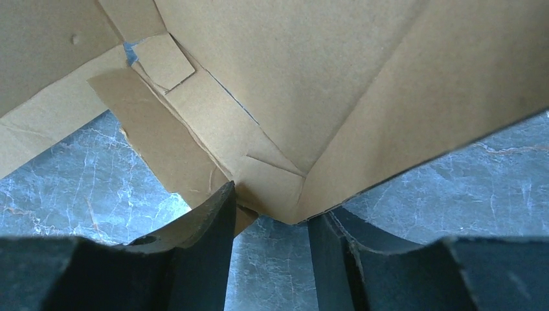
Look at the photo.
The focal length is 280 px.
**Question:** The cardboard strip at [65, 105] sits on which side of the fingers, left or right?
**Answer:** left

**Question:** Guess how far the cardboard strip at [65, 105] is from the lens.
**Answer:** ~163 mm

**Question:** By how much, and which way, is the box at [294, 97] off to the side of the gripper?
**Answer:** right: 10 mm

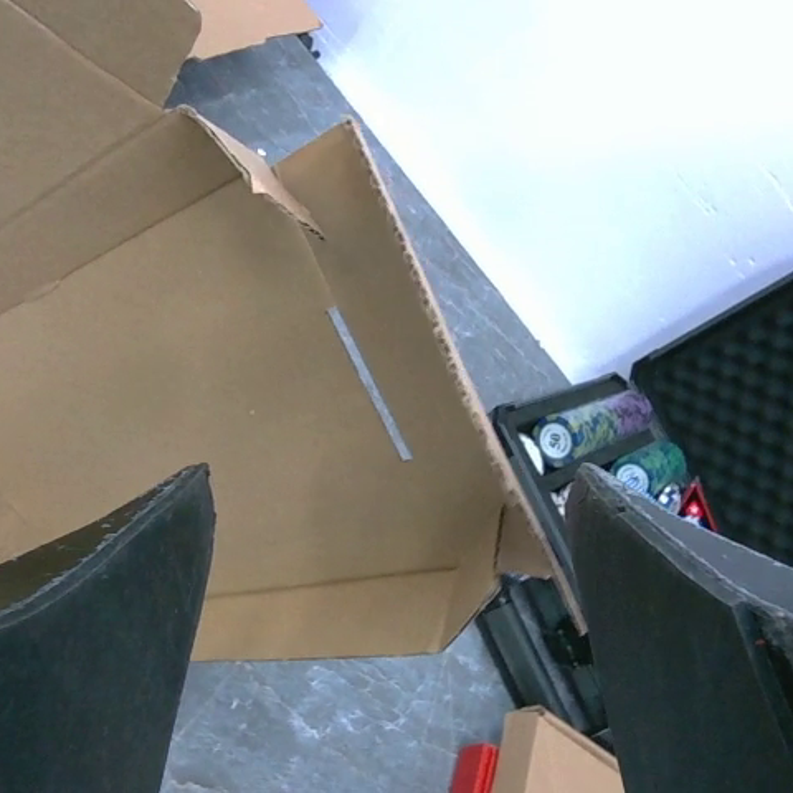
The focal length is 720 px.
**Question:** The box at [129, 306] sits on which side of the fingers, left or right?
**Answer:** left

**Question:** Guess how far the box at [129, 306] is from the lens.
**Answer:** ~224 mm

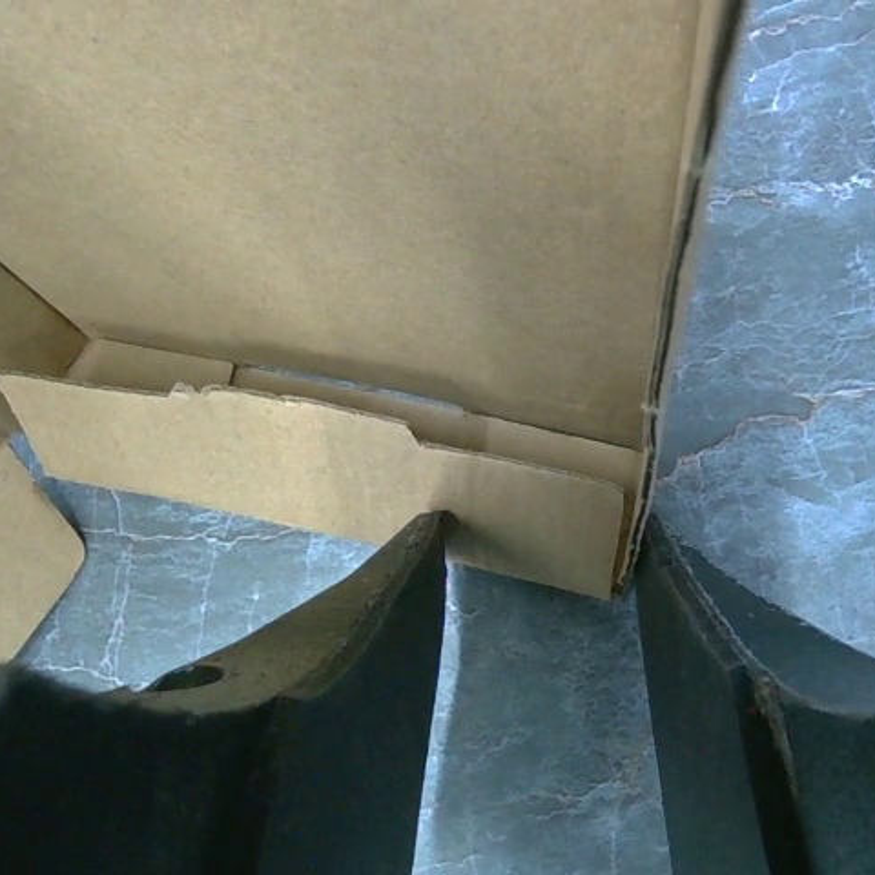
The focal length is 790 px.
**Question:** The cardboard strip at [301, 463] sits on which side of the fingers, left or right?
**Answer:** left

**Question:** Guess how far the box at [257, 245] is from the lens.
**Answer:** ~123 mm

